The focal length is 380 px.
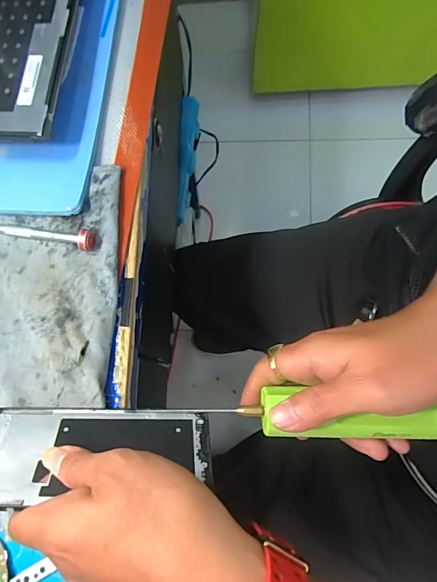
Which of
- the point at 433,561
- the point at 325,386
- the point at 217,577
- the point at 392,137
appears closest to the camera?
the point at 217,577

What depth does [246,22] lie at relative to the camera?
141.4cm

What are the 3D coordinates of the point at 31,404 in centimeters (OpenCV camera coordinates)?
(-14.4, 8.7, 27.6)

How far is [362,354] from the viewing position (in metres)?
0.242

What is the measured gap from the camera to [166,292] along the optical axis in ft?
1.815

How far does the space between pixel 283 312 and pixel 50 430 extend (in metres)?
0.362

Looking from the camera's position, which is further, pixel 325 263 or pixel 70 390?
pixel 325 263

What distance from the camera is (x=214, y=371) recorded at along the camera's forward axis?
1.060 meters

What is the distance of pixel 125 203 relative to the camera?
32.1 cm

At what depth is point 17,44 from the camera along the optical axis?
307 millimetres

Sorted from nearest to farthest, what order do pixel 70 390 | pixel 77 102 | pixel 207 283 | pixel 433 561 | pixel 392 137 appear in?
pixel 70 390 → pixel 77 102 → pixel 433 561 → pixel 207 283 → pixel 392 137

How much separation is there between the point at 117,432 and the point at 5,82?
0.294m

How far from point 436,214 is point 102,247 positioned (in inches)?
13.76

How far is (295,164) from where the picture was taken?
139.0 cm

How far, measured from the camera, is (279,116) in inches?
50.43

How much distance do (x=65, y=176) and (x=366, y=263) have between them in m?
0.358

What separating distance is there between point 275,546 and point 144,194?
0.281 metres

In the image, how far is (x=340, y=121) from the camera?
4.078 feet

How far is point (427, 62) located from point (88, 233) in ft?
3.981

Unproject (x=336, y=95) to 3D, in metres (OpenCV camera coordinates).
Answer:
(0.354, -0.603, 1.256)

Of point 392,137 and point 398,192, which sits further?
point 392,137

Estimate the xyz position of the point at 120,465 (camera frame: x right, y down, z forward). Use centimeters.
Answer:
(-5.2, 9.3, 19.6)

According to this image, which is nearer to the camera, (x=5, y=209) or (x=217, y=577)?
(x=217, y=577)
